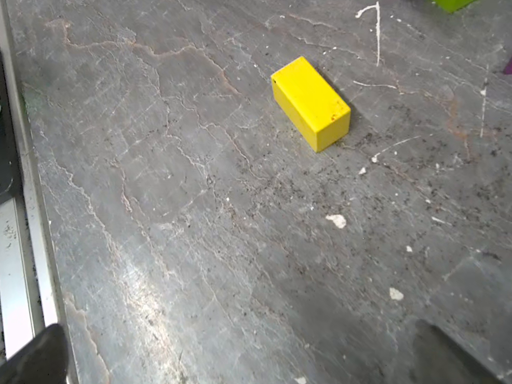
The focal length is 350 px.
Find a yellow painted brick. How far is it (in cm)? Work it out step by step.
Location: (310, 103)
Edges: (284, 66), (339, 139)
Apparent size = sqrt((339 - 284)^2 + (139 - 66)^2) = 91 px
Physical size: about 6.4 cm
Distance = focal length * physical size / apparent size = 350 * 6.4 / 91 = 24.6 cm
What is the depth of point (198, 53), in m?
0.330
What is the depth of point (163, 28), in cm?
35.6
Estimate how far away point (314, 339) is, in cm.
20.3
